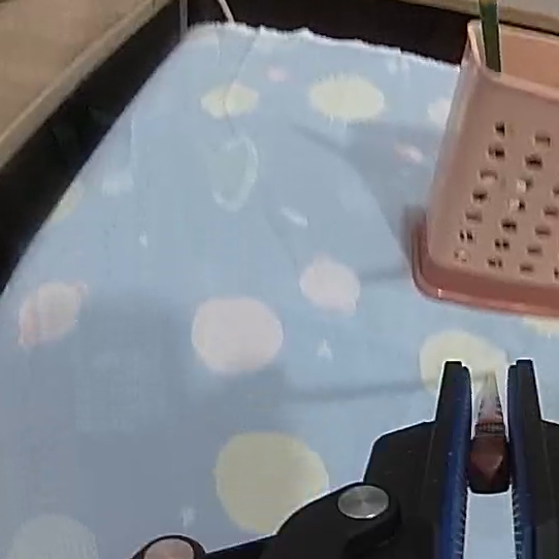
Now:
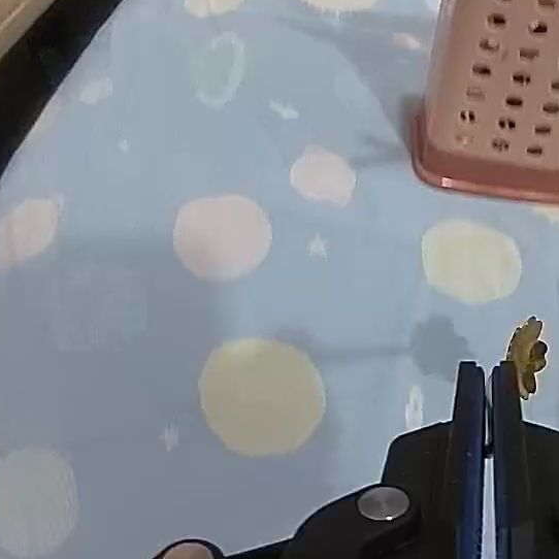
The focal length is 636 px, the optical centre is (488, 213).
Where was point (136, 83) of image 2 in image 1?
[155, 178]
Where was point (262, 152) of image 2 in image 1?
[274, 256]
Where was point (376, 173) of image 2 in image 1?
[379, 283]
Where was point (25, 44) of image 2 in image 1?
[47, 125]
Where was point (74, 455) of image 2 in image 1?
[96, 525]
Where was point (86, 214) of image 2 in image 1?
[108, 302]
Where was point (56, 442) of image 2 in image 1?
[78, 512]
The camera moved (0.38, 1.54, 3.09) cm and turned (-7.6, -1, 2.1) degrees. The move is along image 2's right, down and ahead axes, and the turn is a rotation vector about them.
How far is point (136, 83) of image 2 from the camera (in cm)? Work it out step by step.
In image 1: (155, 178)
Lens distortion: too large to triangulate
Depth by eye ≈ 34.2 cm
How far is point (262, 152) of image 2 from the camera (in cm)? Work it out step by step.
In image 1: (274, 256)
Lens distortion: too large to triangulate
Depth by eye ≈ 32.5 cm
